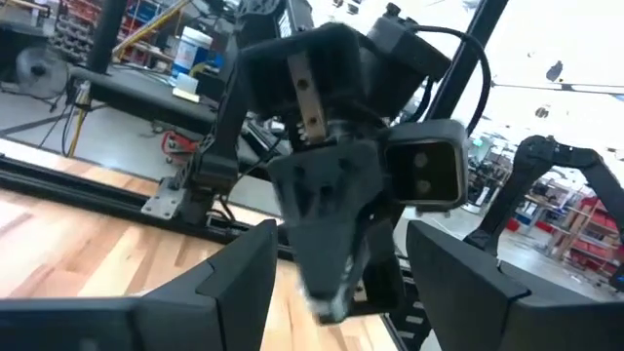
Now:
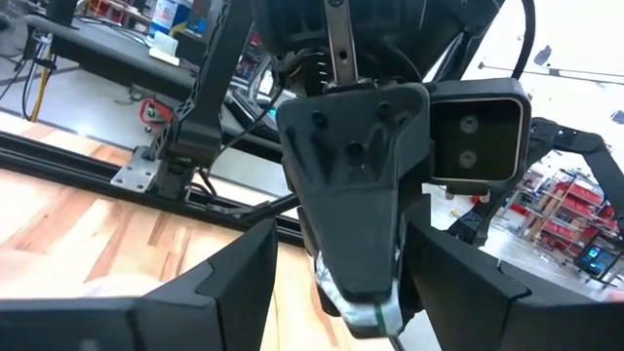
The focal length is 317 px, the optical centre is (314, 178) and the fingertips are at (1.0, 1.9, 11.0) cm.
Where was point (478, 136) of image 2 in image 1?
[428, 168]
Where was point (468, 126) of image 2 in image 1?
[419, 161]
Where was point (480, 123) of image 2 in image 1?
[428, 159]
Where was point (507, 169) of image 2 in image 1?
[453, 192]
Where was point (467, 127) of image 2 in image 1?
[418, 162]
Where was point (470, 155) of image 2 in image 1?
[425, 183]
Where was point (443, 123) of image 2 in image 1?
[401, 159]
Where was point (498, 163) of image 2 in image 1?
[447, 188]
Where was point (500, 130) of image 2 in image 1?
[443, 164]
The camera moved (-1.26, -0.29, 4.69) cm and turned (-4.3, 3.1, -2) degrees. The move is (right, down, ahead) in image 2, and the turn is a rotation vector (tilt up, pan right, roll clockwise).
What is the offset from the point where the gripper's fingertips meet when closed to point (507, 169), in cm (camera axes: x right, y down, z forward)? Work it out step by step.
In image 1: (453, 192)
Lens distortion: small
Without the rotation = (453, 192) rotated by (4.3, -3.1, 2) degrees = (433, 173)
Shift in x = 433 − 507 = -74 px
Pixels from centre = 433 − 314 = 119 px
Depth = (focal length × move right − pixels from centre × move ahead) ÷ shift = (317 × (-1.26) − 119 × 4.69) ÷ (-74) = (-399.42 − 558.11) ÷ (-74) = -957.53 ÷ (-74) = 12.9 cm
Right of the camera = (x − centre x) × depth ÷ focal length = (507 − 314) × 12.9 ÷ 317 = 7.9 cm
Down from the camera = (y − centre y) × depth ÷ focal length = (169 − 178) × 12.9 ÷ 317 = -0.4 cm
From the fingertips = (right, down, depth) − fingertips = (7.9, -0.4, 12.9) − (1.0, 1.9, 11.0) = (6.9, -2.3, 1.9) cm
Would the fingertips close on that exact spot? no
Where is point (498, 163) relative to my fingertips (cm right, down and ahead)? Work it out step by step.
In image 1: (447, 188)
Lens distortion: small
Without the rotation = (447, 188) rotated by (4.3, -3.1, 2) degrees = (427, 168)
Shift in x = 427 − 498 = -71 px
Pixels from centre = 427 − 314 = 113 px
Depth = (focal length × move right − pixels from centre × move ahead) ÷ shift = (317 × (-1.26) − 113 × 4.69) ÷ (-71) = (-399.42 − 529.97) ÷ (-71) = -929.39 ÷ (-71) = 13.1 cm
Right of the camera = (x − centre x) × depth ÷ focal length = (498 − 314) × 13.1 ÷ 317 = 7.6 cm
Down from the camera = (y − centre y) × depth ÷ focal length = (163 − 178) × 13.1 ÷ 317 = -0.6 cm
From the fingertips = (right, down, depth) − fingertips = (7.6, -0.6, 13.1) − (1.0, 1.9, 11.0) = (6.6, -2.5, 2.1) cm
Would the fingertips close on that exact spot? no
